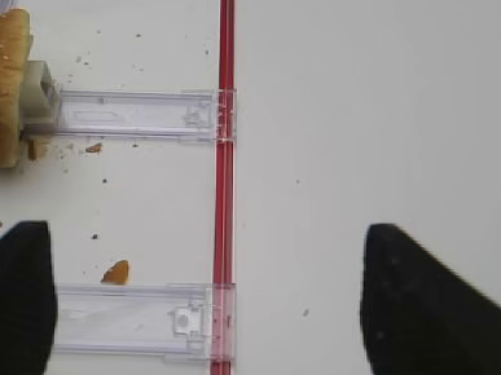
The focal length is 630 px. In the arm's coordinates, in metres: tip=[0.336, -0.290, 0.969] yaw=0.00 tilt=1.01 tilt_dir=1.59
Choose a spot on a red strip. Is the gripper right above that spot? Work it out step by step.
Red strip: pixel (224, 210)
Going straight down, the gripper lands: below the picture
Offset right in the picture ≈ 0.003 m
Offset up in the picture ≈ 0.123 m
Picture right, in the arm's axes = (cos(yaw), sin(yaw)) = (cos(0.00), sin(0.00)) = (1.000, 0.000)
Picture up, in the arm's axes = (-sin(yaw), cos(yaw)) = (0.000, 1.000)
Move = offset right × picture right + offset up × picture up = 0.003 × (1.000, 0.000) + 0.123 × (0.000, 1.000) = (0.003, 0.123) m
New position = tip + move = (0.336, -0.290) + (0.003, 0.123) = (0.339, -0.167) m
Length of the move = √(0.003² + 0.123²) = 0.123 m
Lined up (within 0.02 m)? 0.123 ≥ 0.02, so no
